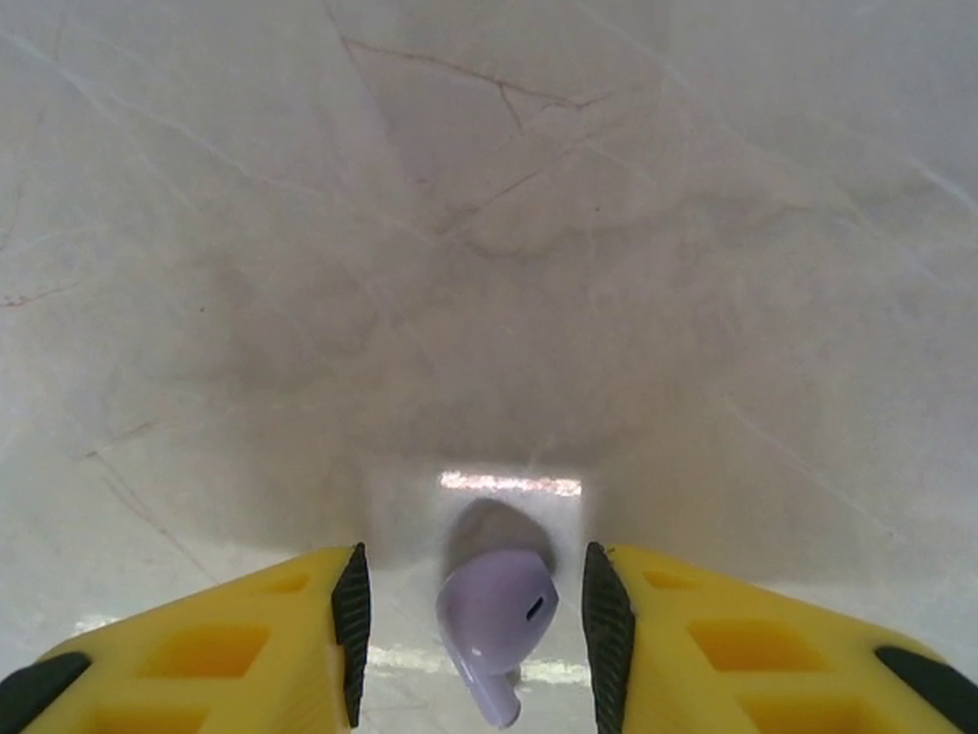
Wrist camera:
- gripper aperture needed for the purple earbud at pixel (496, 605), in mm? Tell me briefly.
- The width across the purple earbud at pixel (496, 605) works out to 14 mm.
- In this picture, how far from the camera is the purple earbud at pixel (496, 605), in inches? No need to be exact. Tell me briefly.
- The purple earbud at pixel (496, 605) appears at a camera distance of 3 in.
